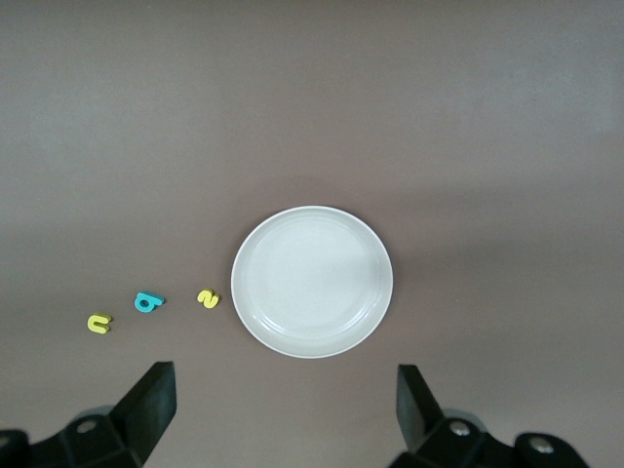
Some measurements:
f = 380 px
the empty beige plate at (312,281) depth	48.4 cm
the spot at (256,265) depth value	47.3 cm
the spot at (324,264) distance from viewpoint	47.9 cm
